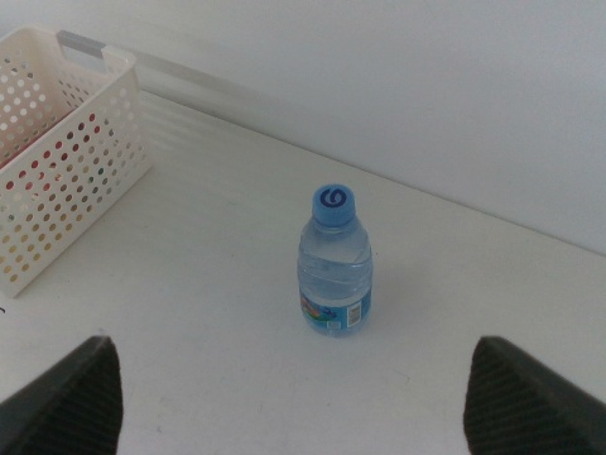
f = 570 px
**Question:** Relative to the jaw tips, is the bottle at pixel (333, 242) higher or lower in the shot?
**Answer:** Higher

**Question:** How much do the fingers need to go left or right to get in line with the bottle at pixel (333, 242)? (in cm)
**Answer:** Right: 4.6 cm

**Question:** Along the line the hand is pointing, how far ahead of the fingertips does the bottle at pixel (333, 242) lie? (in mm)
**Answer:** ~301 mm

